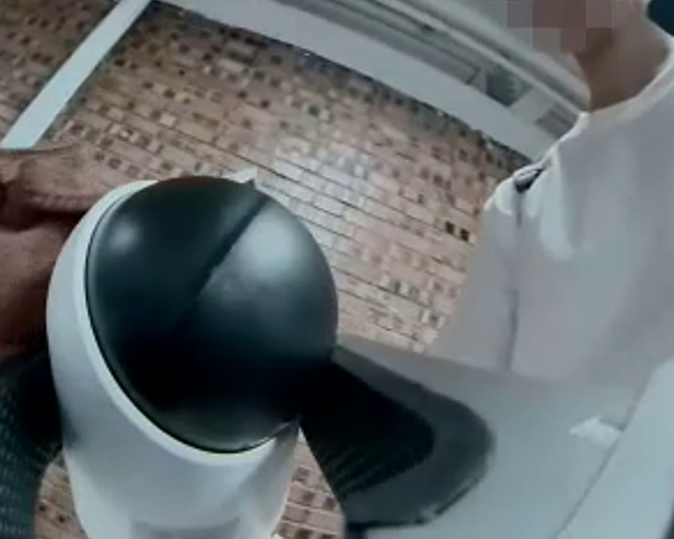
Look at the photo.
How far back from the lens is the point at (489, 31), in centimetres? 137 centimeters
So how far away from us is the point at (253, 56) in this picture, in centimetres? 128 centimeters
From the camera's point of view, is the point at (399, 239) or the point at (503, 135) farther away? the point at (503, 135)
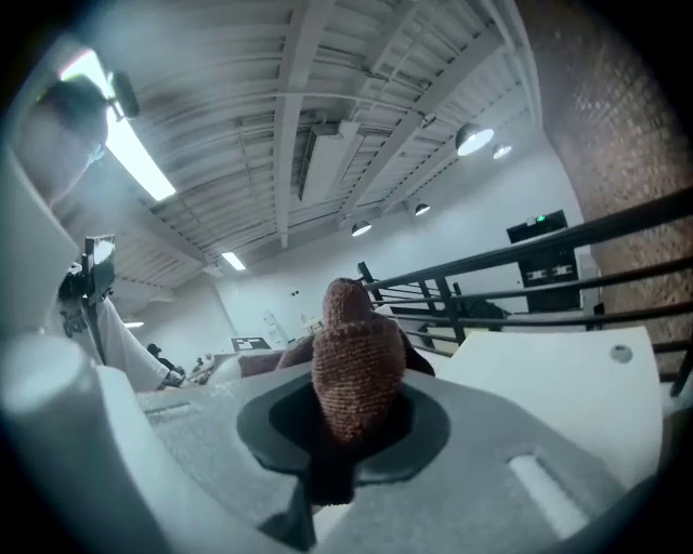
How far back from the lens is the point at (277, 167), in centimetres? 174 centimeters
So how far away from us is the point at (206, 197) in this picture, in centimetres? 172 centimeters
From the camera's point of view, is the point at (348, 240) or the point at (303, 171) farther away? the point at (348, 240)
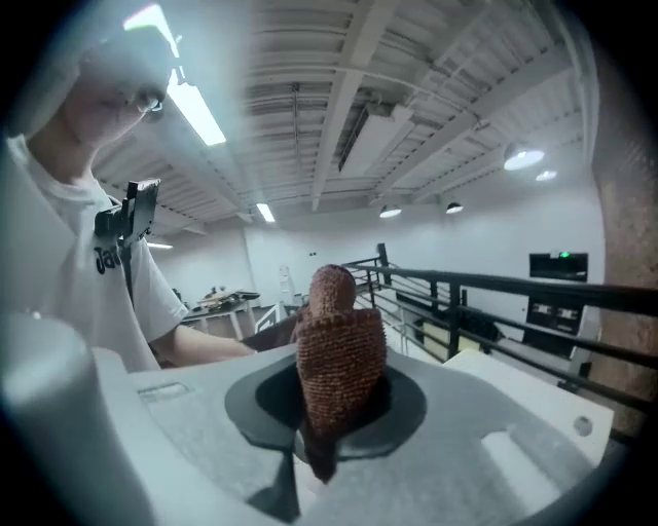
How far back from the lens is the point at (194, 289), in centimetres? 406 centimeters
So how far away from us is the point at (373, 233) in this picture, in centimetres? 512 centimeters
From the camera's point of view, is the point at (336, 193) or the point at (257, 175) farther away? the point at (336, 193)
